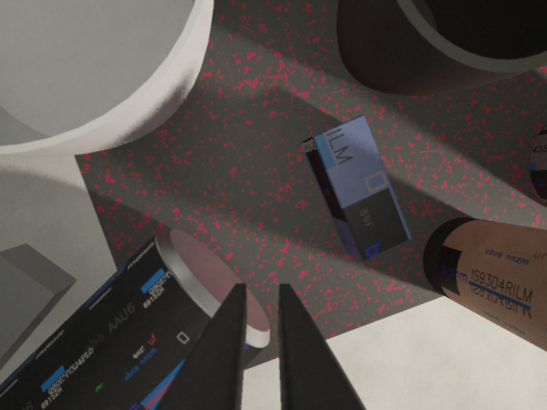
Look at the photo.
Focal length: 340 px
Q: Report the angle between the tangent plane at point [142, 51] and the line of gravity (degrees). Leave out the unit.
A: 90
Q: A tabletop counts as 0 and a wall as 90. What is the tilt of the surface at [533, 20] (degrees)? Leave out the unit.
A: 84
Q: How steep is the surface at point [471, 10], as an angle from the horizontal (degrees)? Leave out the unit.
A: 75
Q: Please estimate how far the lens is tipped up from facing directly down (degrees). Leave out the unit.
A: 9
